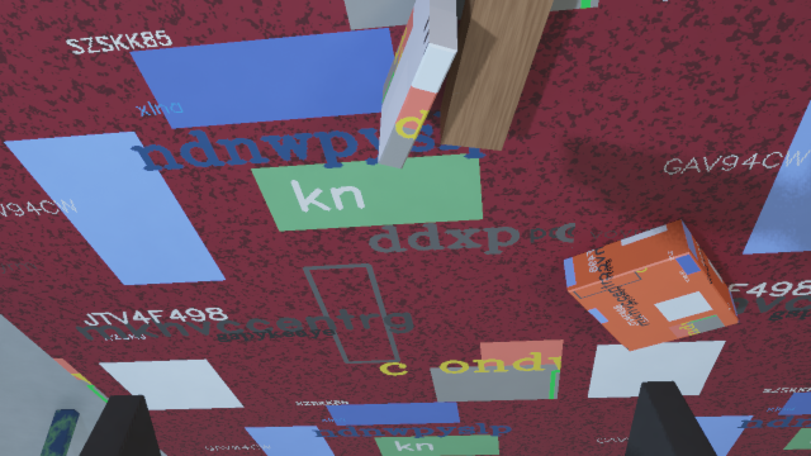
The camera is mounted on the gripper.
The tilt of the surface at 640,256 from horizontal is 90 deg.
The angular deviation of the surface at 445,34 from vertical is 0 deg.
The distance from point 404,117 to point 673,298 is 22.4 cm.
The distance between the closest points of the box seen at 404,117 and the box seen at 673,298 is 15.8 cm.
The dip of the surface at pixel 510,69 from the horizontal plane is 0 deg.
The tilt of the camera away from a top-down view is 53 deg.
